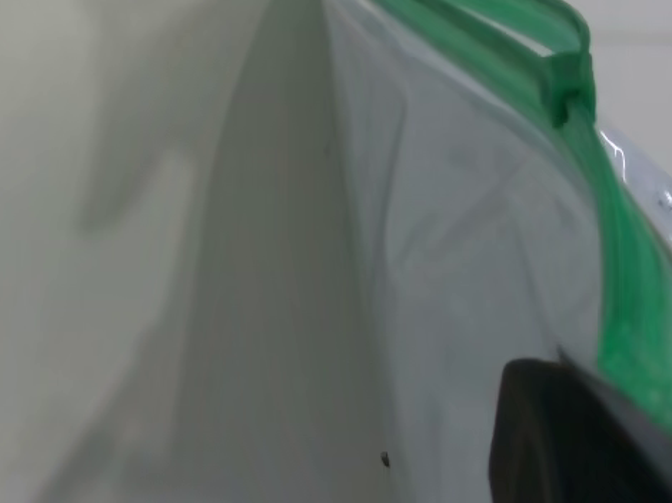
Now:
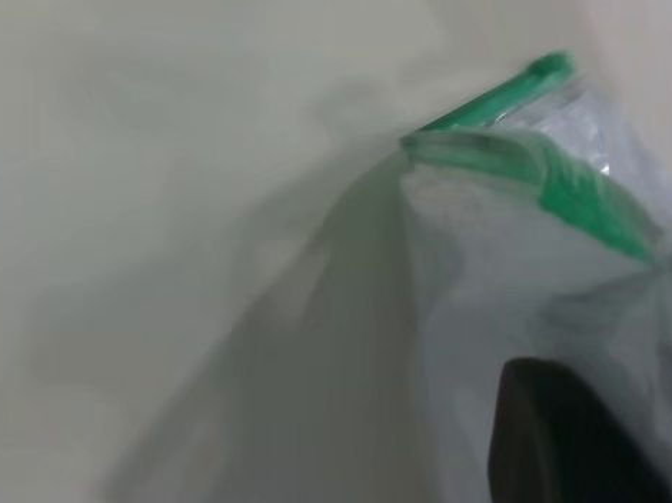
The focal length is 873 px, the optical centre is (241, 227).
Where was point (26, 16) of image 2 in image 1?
out of view
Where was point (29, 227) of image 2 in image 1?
out of view
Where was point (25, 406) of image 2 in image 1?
out of view
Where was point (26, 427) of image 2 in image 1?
out of view
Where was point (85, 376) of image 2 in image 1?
out of view
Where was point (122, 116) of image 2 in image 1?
out of view
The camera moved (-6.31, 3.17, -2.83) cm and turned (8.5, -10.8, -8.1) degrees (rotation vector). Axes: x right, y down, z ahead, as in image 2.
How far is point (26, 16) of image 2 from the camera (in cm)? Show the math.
Match in image 1: out of view, so can't triangulate
Depth by eye: about 27.8 cm
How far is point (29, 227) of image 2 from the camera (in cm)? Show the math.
Match in image 1: out of view, so can't triangulate
Depth by eye: about 24.6 cm
